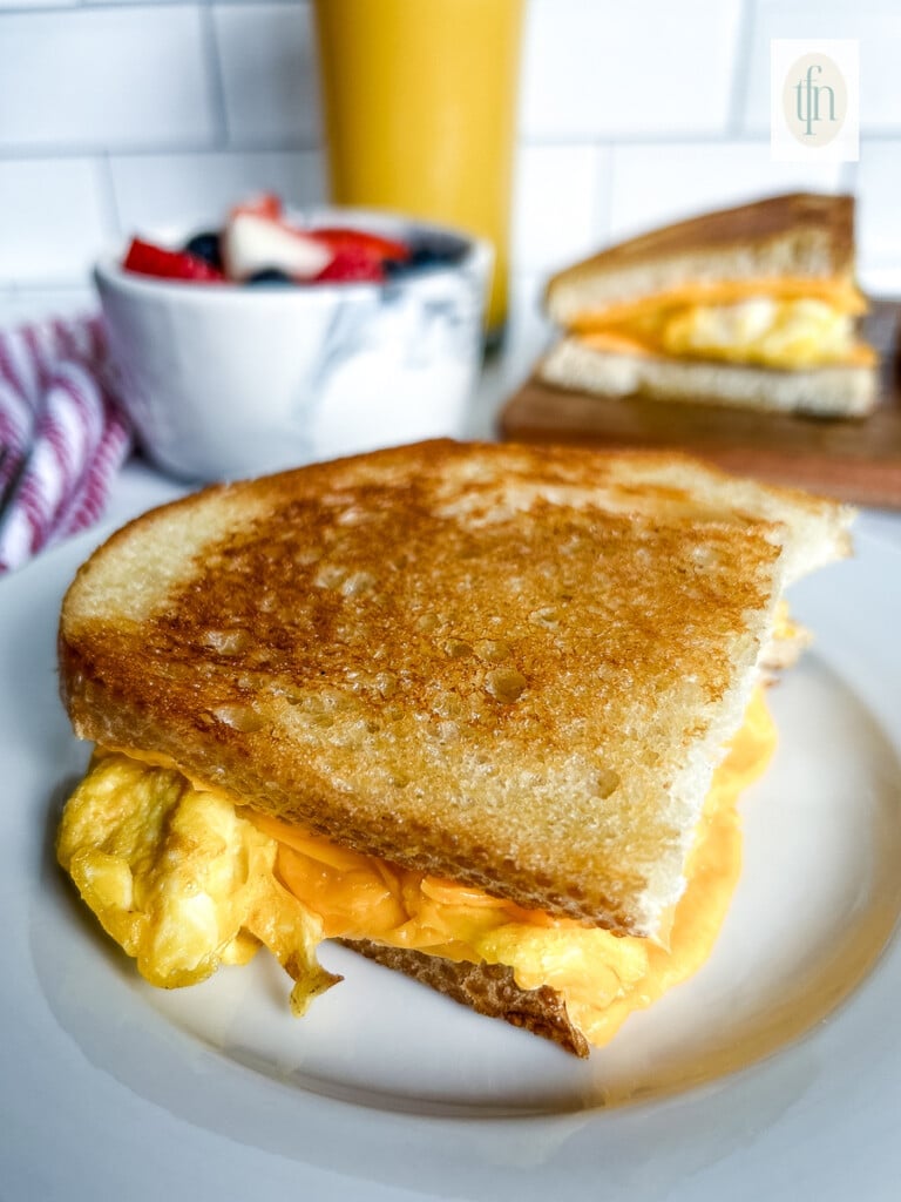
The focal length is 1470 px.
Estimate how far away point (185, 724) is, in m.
0.255
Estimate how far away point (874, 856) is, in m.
0.280
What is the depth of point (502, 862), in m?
0.243
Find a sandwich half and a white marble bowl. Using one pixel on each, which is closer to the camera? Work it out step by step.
Sandwich half: pixel (437, 717), depth ≈ 25.9 cm
White marble bowl: pixel (293, 360), depth ≈ 35.7 cm
Comparison: 25.9 < 35.7
Answer: sandwich half
